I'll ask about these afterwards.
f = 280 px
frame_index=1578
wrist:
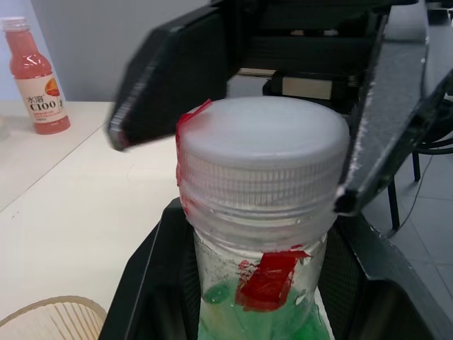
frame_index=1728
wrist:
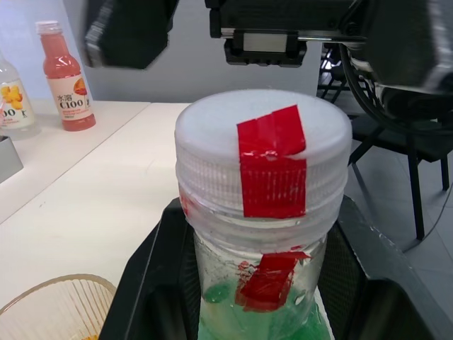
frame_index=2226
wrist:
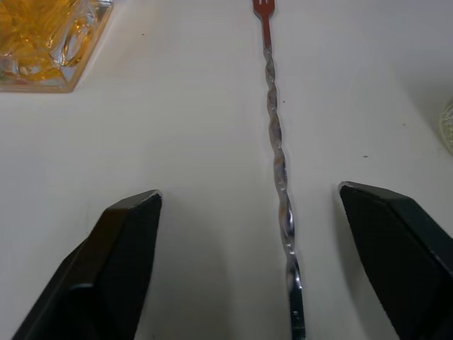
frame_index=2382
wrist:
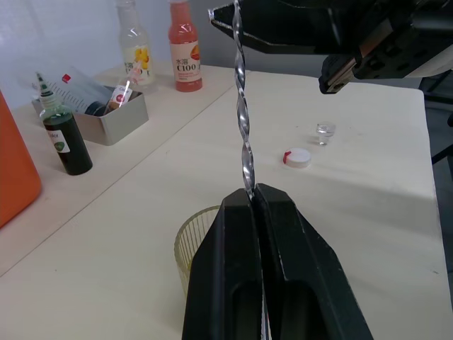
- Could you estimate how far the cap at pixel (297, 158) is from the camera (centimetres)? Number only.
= 39.0
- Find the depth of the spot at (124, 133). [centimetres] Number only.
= 47.6
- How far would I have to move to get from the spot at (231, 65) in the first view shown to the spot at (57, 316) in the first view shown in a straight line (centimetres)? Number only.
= 15.4
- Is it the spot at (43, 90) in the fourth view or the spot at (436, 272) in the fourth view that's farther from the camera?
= spot at (43, 90) in the fourth view
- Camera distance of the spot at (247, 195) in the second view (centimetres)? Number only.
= 5.3
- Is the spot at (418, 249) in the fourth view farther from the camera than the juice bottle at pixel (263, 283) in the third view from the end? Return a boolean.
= true
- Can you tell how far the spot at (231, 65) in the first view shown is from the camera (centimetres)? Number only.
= 9.9
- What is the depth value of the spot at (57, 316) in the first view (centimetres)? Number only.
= 14.5
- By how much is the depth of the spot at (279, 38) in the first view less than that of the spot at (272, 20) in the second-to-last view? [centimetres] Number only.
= 7.8
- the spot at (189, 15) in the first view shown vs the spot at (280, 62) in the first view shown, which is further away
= spot at (280, 62) in the first view shown
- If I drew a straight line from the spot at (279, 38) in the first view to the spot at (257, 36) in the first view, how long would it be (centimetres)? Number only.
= 0.8
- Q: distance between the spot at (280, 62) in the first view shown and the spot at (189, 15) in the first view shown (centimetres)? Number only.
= 3.9
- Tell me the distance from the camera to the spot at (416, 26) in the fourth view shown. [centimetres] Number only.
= 11.6
